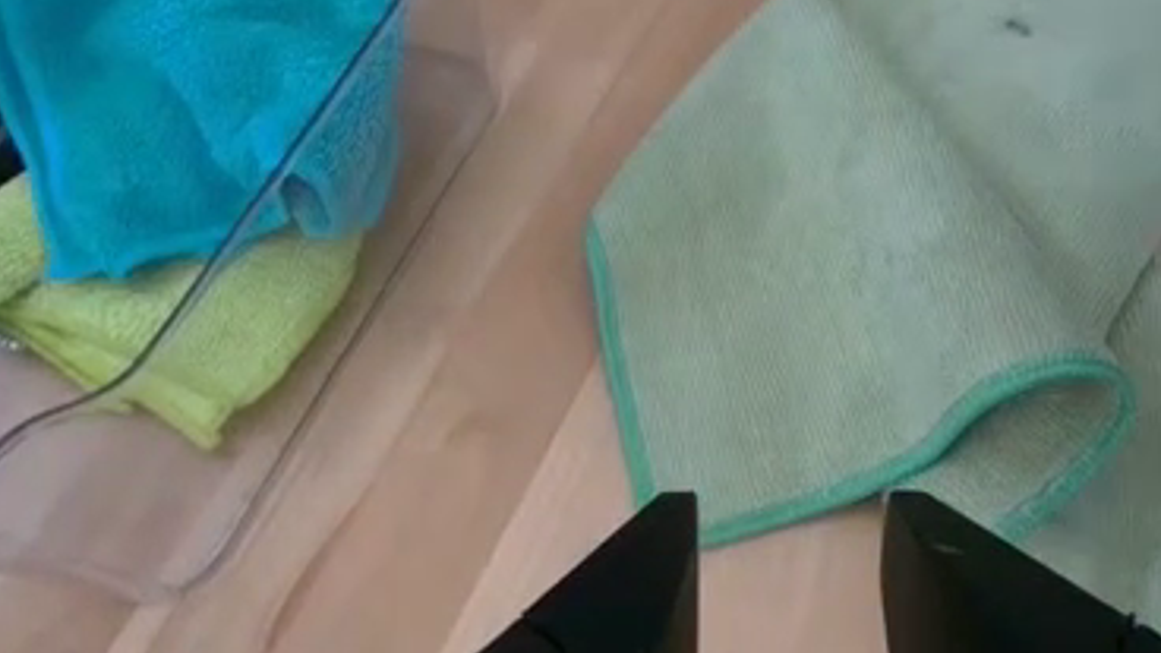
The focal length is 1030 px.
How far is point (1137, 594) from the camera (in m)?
0.283
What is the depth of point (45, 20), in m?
0.328
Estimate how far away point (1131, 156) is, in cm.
34.1
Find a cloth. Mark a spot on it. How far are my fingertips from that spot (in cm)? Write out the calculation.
Where the fingertips would meet: pixel (791, 554), depth ≈ 11.0 cm
Cloth: pixel (171, 7), depth ≈ 33.1 cm
Ahead = object depth − fingertip depth = 33.1 − 11.0 = 22.1 cm
Right of the fingertips ≈ -18.1 cm
Down from the fingertips ≈ -13.9 cm
Distance = √(ahead² + right² + down²) = √(22.1² + (-18.1)² + (-13.9)²) = 31.8 cm
